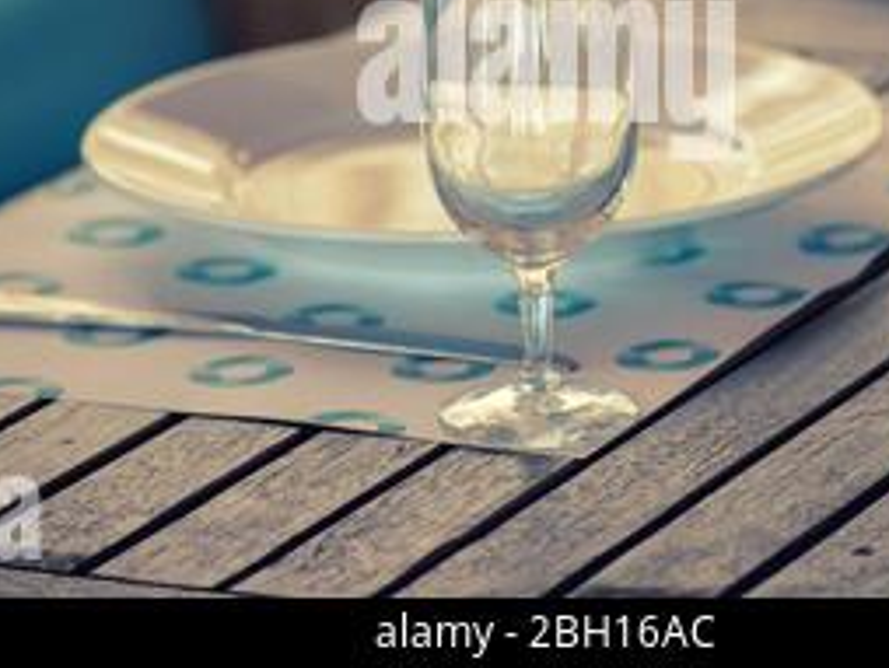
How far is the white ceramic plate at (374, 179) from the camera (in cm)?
203.1
